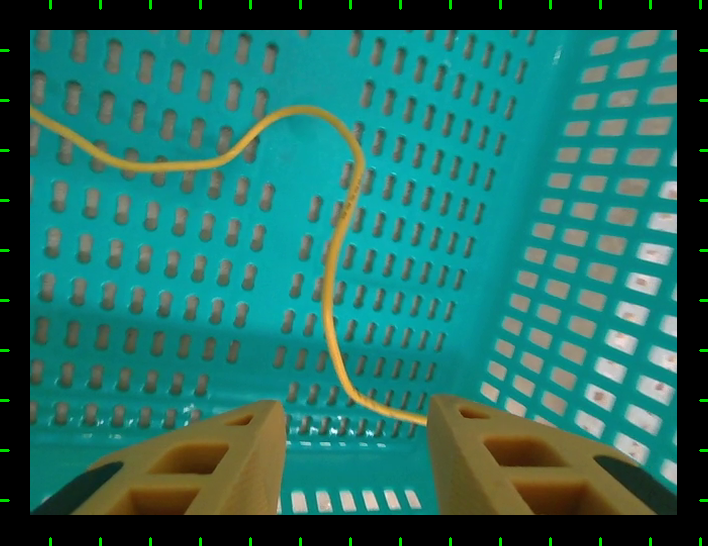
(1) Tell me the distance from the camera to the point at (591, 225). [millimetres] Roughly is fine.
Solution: 148
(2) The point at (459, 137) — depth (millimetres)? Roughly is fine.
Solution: 163
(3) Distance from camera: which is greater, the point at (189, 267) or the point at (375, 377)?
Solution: point at (375, 377)
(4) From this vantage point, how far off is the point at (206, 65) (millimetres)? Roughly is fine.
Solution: 126
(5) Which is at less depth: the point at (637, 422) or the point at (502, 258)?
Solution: point at (637, 422)
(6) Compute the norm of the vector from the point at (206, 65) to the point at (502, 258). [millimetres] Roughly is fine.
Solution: 139
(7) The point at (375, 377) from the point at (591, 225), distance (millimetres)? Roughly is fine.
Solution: 106
